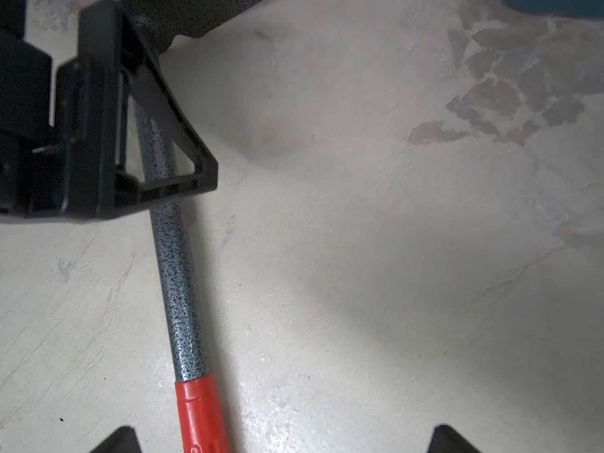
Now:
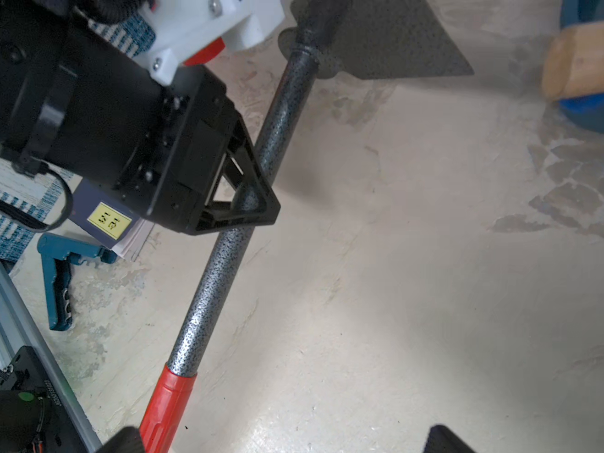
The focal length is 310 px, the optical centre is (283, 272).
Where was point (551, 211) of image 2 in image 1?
[470, 115]
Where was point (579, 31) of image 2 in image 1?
out of view
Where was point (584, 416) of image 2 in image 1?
[492, 345]
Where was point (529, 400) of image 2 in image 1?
[441, 336]
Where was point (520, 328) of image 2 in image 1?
[434, 258]
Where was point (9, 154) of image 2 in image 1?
moved
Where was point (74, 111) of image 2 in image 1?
moved
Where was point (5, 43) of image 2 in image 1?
moved
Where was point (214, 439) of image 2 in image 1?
[98, 428]
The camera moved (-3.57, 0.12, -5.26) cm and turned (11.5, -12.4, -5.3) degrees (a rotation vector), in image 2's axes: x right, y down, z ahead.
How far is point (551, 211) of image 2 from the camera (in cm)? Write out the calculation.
In image 1: (470, 115)
Lens distortion: small, but non-square pixels can throw off triangulation
Estimated depth ≈ 22.4 cm
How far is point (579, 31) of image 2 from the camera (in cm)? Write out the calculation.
In image 1: out of view, so can't triangulate
Estimated depth ≈ 12.3 cm
